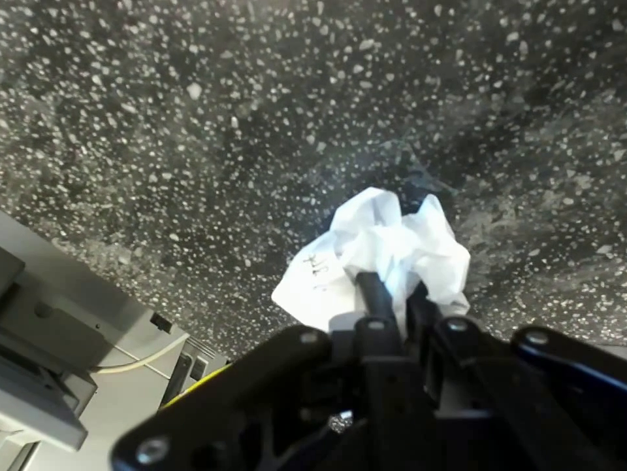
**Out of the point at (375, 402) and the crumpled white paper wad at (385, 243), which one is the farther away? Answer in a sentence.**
Out of the point at (375, 402) and the crumpled white paper wad at (385, 243), the one further from the camera is the crumpled white paper wad at (385, 243).

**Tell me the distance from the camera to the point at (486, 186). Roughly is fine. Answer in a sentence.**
In this image, the depth of the point at (486, 186) is roughly 164 millimeters.

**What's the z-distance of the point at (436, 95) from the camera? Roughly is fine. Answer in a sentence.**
From where the picture was taken, the point at (436, 95) is about 145 millimeters away.

